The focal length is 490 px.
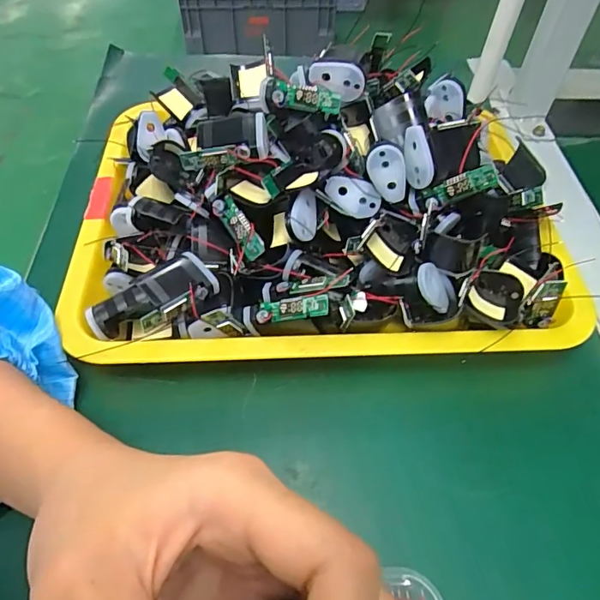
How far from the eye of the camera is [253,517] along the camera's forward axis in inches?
4.80

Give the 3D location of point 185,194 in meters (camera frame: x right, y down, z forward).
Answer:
(-0.078, -0.072, 0.333)

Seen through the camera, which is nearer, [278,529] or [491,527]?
[278,529]

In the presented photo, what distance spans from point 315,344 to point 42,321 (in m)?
0.156

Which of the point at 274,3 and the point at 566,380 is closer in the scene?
the point at 566,380

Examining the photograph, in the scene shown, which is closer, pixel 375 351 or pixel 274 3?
pixel 375 351

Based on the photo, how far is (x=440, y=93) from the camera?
331 millimetres

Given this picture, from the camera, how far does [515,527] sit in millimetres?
258

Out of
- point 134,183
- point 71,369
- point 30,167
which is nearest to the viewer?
point 71,369

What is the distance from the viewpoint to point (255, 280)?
0.300m

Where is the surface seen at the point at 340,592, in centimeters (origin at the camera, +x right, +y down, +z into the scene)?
(0.9, 6.4, 10.6)

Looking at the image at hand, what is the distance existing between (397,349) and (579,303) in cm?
12.1

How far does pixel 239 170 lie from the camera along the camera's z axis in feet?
0.955

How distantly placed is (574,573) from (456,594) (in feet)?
0.199

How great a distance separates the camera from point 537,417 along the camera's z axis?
296mm

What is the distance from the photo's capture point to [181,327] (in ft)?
0.968

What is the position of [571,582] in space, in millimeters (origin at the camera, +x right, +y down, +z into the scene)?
(134, 140, 242)

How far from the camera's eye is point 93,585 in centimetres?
11.8

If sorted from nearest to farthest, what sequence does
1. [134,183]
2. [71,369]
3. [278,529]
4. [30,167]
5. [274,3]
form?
1. [278,529]
2. [71,369]
3. [134,183]
4. [30,167]
5. [274,3]

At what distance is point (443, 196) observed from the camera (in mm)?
294

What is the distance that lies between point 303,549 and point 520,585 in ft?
0.621

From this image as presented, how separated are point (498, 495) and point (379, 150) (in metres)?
0.206
